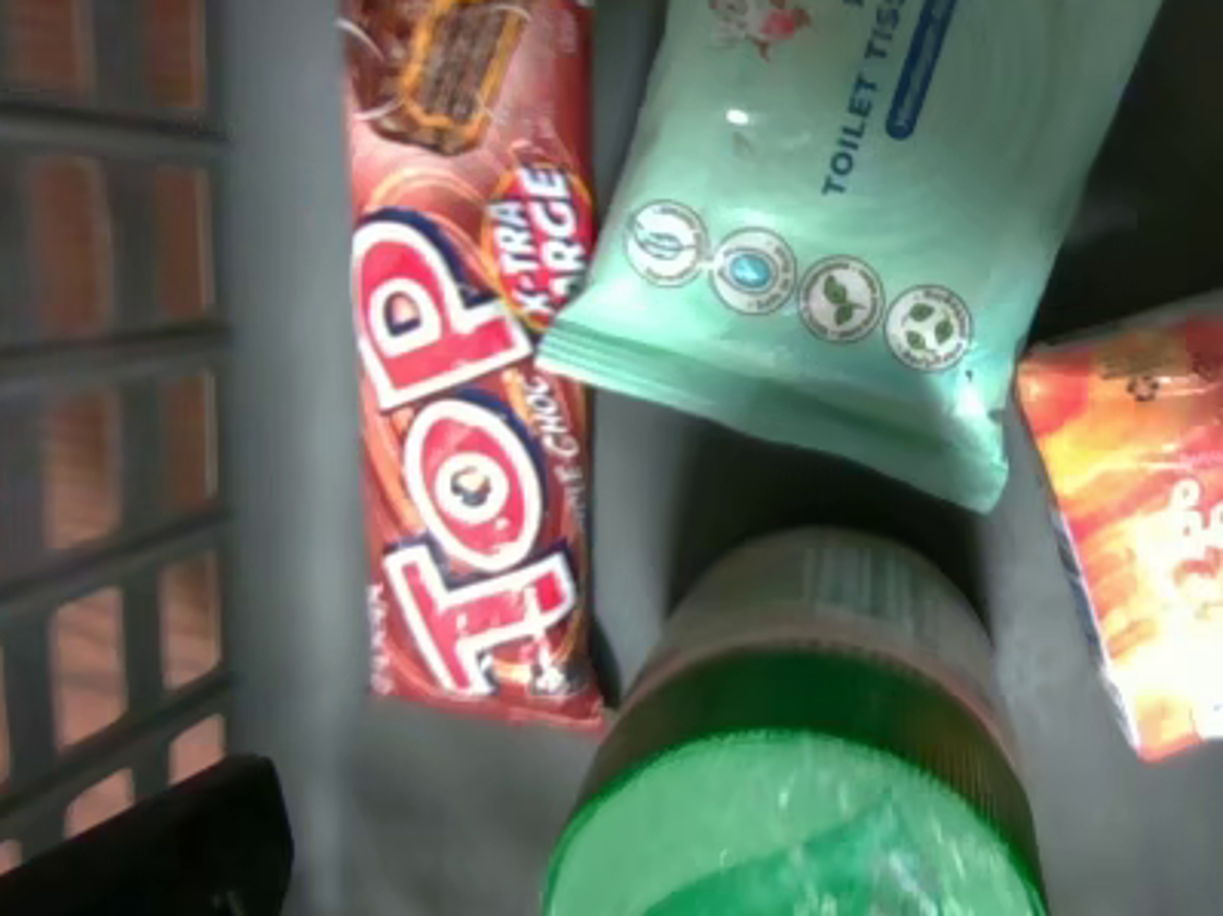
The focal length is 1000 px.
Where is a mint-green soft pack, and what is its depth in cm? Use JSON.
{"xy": [890, 75], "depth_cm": 15.6}
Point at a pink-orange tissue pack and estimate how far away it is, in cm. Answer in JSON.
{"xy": [1212, 421], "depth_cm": 15.4}
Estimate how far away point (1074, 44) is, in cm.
15.2
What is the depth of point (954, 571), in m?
0.19
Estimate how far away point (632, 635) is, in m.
0.21
